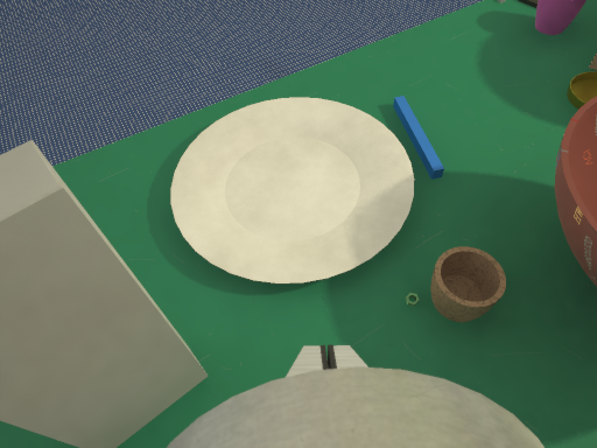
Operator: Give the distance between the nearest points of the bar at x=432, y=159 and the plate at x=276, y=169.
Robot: 2.0 cm.
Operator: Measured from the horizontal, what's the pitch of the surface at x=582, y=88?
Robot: 1°.
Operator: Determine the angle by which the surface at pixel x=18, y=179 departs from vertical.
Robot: 90°.
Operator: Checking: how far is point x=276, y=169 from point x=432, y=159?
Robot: 15.8 cm.
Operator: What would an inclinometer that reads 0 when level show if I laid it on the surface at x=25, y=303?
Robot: 90°.
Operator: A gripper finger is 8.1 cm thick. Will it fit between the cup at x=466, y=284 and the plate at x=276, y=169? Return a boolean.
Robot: False
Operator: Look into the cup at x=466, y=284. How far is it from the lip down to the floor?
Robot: 3.3 cm.
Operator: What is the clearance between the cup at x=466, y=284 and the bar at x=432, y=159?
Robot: 10.7 cm.
